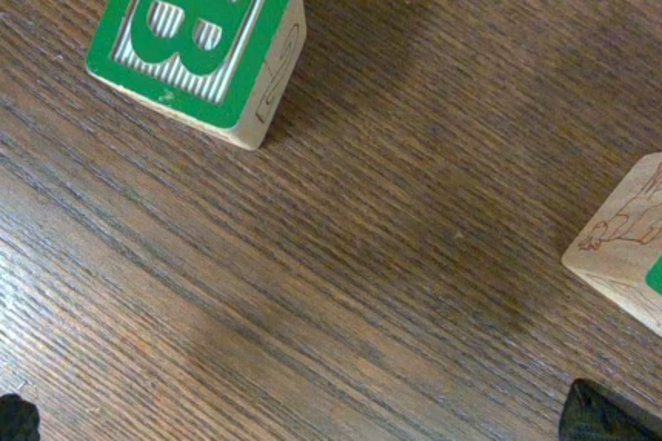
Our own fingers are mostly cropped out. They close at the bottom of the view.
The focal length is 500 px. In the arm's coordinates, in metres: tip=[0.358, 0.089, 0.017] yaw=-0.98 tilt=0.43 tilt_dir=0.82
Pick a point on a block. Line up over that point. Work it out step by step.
Block: pixel (199, 39)
Going straight down, the gripper lands at: (292, 377)
Error right in the image ≈ -0.015 m
Error up in the image ≈ 0.071 m
Image right, in the arm's axes = (cos(yaw), sin(yaw)) = (cos(-0.98), sin(-0.98)) = (0.557, -0.830)
Image up, in the arm's axes = (-sin(yaw), cos(yaw)) = (0.830, 0.557)
Move = error right × image right + error up × image up = -0.015 × (0.557, -0.830) + 0.071 × (0.830, 0.557) = (0.051, 0.052) m
Goal = tip + move = (0.358, 0.089) + (0.051, 0.052) = (0.409, 0.141) m
Length of the move = √(0.051² + 0.052²) = 0.073 m
Lined up to begin with (within 0.02 m)? 0.073 ≥ 0.02, so no
